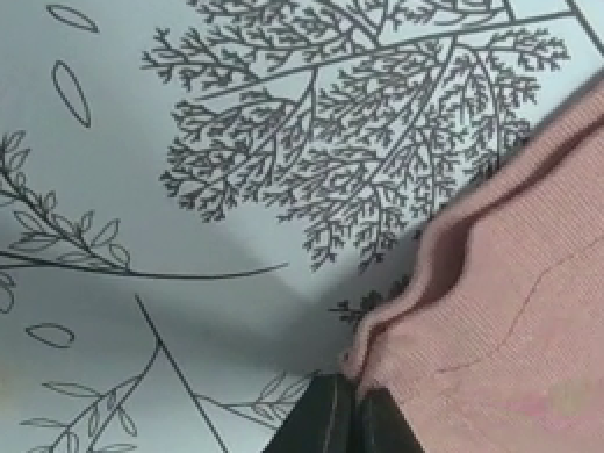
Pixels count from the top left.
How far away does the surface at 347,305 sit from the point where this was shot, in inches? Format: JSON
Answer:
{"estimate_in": 5.8}
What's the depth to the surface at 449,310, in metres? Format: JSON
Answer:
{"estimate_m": 0.152}
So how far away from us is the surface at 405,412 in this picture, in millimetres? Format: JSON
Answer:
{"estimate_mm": 164}
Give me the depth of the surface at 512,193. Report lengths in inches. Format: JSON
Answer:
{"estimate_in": 5.6}
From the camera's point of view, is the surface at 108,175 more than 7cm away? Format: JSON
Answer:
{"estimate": true}
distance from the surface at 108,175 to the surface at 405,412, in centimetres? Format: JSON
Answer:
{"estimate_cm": 7.4}
